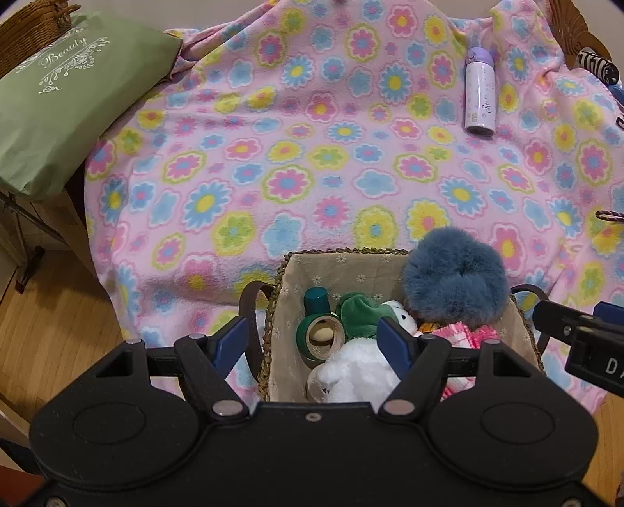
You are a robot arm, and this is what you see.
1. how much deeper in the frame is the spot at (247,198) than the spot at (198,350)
0.262m
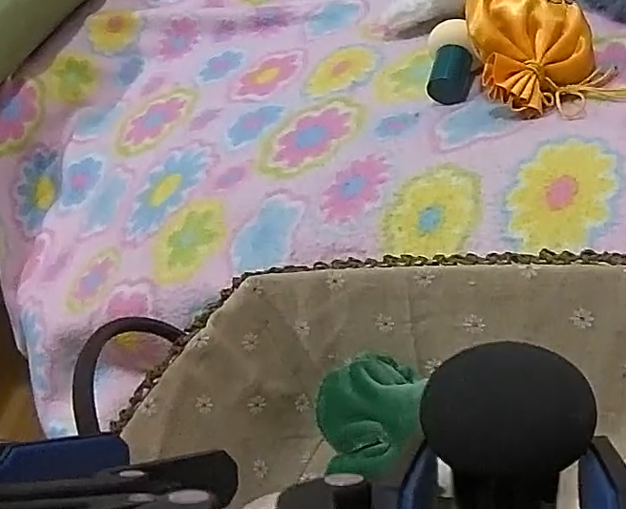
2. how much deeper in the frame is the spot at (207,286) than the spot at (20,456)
0.184m
